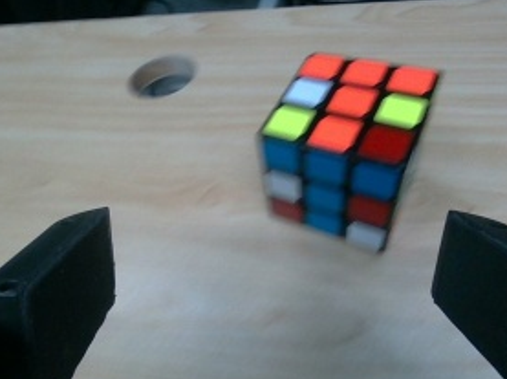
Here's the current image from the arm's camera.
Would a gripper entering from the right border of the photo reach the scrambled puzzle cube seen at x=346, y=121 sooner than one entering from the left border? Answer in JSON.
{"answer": "yes"}
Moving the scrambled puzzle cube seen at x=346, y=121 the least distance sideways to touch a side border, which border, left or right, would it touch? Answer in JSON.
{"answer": "right"}
